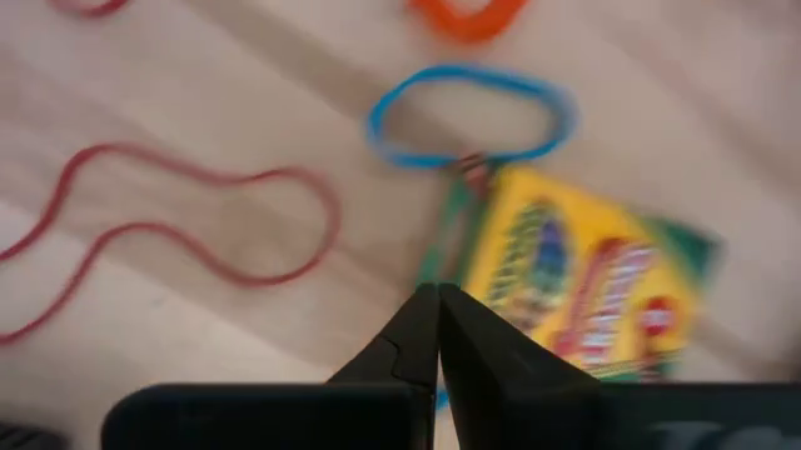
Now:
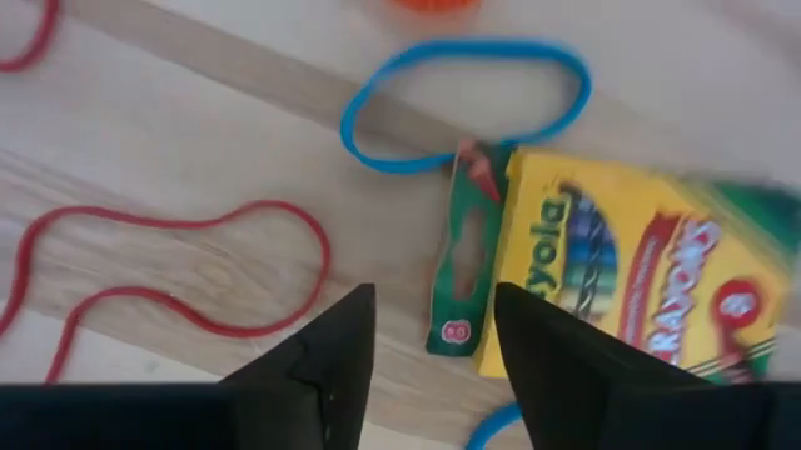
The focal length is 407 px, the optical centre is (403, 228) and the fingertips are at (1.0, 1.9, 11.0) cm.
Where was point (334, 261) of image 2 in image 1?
[340, 231]
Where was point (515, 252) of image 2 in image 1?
[489, 248]
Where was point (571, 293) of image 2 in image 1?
[530, 287]
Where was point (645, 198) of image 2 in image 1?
[600, 221]
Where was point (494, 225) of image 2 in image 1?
[476, 223]
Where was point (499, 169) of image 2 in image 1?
[487, 178]
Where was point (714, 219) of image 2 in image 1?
[650, 247]
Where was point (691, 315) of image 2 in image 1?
[619, 320]
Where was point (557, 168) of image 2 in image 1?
[536, 185]
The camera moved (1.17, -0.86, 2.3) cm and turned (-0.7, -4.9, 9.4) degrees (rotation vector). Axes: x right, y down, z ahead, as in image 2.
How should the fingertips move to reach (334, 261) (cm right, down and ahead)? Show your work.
Same point in image 1: (340, 231)
Lens distortion: small
Corrected for the turn = (340, 231) rotated by (0.7, 4.9, -9.4) degrees = (376, 233)
Shift in x = 376 − 334 = 42 px
Pixels from centre = 376 − 403 = -27 px
Depth = (focal length × move right − pixels from centre × move ahead) / shift = (407 × 1.17 − (-27) × 2.3) / 42 = (476.19 − (-62.1)) / 42 = 538.29 / 42 = 12.8 cm
Right of the camera = (x − centre x) × depth / focal length = (334 − 403) × 12.8 / 407 = -2.2 cm
Down from the camera = (y − centre y) × depth / focal length = (261 − 228) × 12.8 / 407 = 1.0 cm
Offset = (right, down, depth) − fingertips = (-2.2, 1.0, 12.8) − (1.0, 1.9, 11.0) = (-3.2, -0.9, 1.8) cm
Between the fingers? no
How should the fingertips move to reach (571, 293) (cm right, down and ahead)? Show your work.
Same point in image 1: (530, 287)
Lens distortion: small
Corrected for the turn = (530, 287) rotated by (0.7, 4.9, -9.4) degrees = (577, 259)
Shift in y = 259 − 293 = -34 px
Pixels from centre = 259 − 228 = 31 px
Depth = (focal length × move down − pixels from centre × move ahead) / shift = (407 × (-0.86) − 31 × 2.3) / (-34) = (-350.02 − 71.3) / (-34) = -421.32 / (-34) = 12.4 cm
Right of the camera = (x − centre x) × depth / focal length = (571 − 403) × 12.4 / 407 = 5.1 cm
Down from the camera = (y − centre y) × depth / focal length = (293 − 228) × 12.4 / 407 = 2.0 cm
Offset = (right, down, depth) − fingertips = (5.1, 2.0, 12.4) − (1.0, 1.9, 11.0) = (4.1, 0.1, 1.4) cm
Between the fingers? maybe
